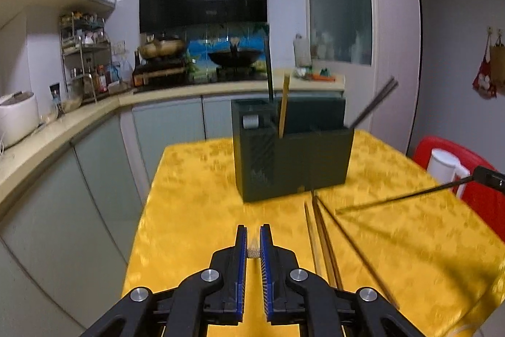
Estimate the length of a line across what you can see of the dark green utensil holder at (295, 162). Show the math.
True span ≈ 16.3 cm
Edges: (291, 98), (296, 192)
Span in pixels = √((296 - 291)² + (192 - 98)²) = 94 px
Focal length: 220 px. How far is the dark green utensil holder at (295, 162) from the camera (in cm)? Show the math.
Distance = focal length × true span / span in pixels = 220 × 16.3 / 94 = 38.1 cm
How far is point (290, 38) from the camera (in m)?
1.398
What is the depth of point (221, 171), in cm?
48.6
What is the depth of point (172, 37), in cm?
104.5
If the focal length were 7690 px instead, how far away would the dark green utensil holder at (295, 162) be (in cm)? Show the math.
Distance = focal length × true span / span in pixels = 7690 × 16.3 / 94 = 1333.5 cm
